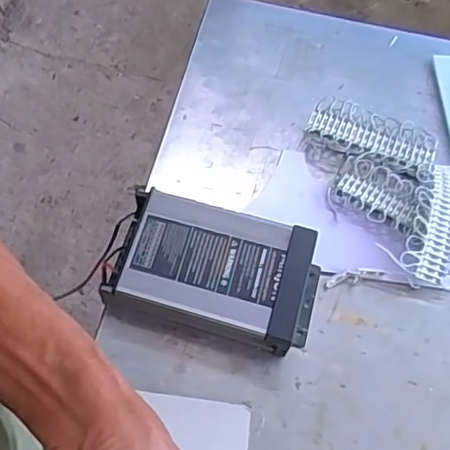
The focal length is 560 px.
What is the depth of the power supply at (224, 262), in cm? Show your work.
Opposite edges: (102, 274), (308, 333)
Real span: about 20.0 cm
Apparent span = sqrt((308 - 102)^2 + (333 - 274)^2) = 214 px
Distance from the camera = focal length * real span / apparent span = 560 * 20.0 / 214 = 52.3 cm
